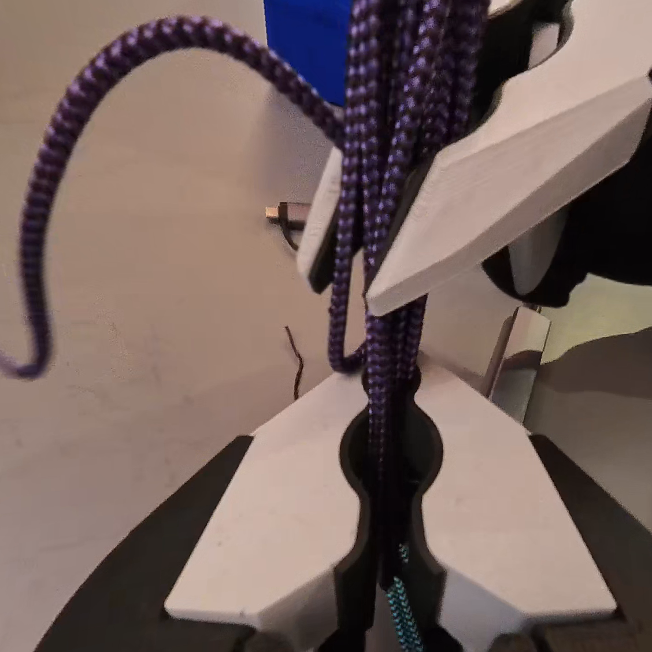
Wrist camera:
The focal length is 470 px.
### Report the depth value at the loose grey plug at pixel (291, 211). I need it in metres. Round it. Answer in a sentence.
The distance from the camera to the loose grey plug at pixel (291, 211) is 0.28 metres.

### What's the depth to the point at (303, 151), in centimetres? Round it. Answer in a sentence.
The point at (303, 151) lies at roughly 33 centimetres from the camera.

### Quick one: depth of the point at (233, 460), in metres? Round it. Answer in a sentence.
In this image, the depth of the point at (233, 460) is roughly 0.09 metres.

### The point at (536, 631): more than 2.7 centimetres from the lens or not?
Yes.

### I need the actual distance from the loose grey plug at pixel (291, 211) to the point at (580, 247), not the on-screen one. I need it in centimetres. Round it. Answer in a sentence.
The vector from the loose grey plug at pixel (291, 211) to the point at (580, 247) has a length of 16 centimetres.

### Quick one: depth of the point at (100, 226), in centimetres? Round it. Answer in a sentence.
In this image, the depth of the point at (100, 226) is roughly 27 centimetres.

